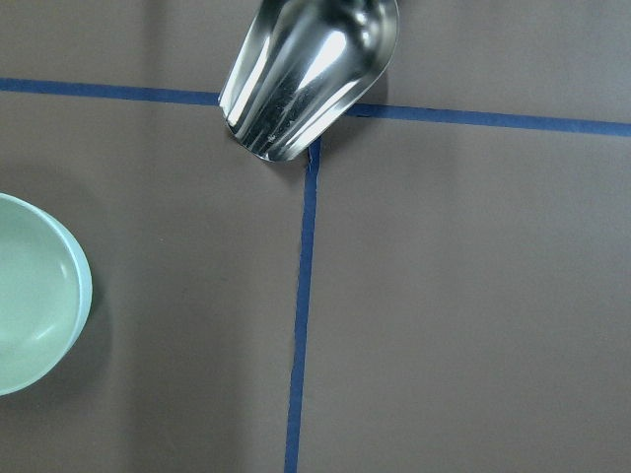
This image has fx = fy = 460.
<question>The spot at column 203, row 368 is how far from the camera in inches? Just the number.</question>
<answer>14.1</answer>
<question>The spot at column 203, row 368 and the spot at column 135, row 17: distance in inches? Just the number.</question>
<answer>11.1</answer>
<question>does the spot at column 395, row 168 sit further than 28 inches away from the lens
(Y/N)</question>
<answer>N</answer>
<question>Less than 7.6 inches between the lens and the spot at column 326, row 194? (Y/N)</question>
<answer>N</answer>
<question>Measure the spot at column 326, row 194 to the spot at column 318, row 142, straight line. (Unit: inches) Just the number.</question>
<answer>1.6</answer>
